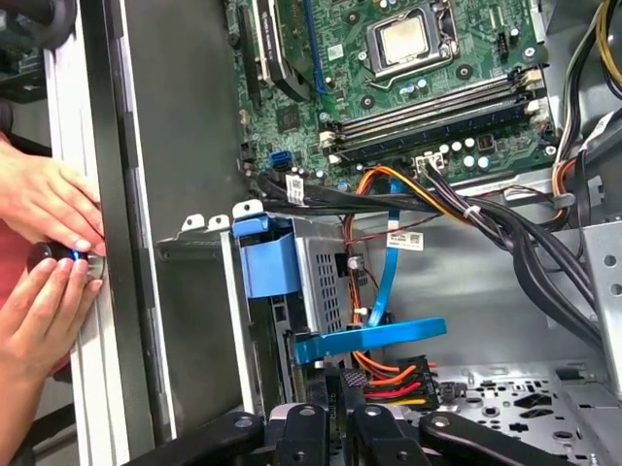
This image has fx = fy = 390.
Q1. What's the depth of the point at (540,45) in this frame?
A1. 27.7 centimeters

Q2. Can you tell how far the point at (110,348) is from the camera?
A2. 45.0 centimeters

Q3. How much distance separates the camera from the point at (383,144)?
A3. 28.7 centimeters

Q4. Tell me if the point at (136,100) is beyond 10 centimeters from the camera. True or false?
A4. True

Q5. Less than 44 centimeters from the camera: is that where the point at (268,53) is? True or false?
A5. True

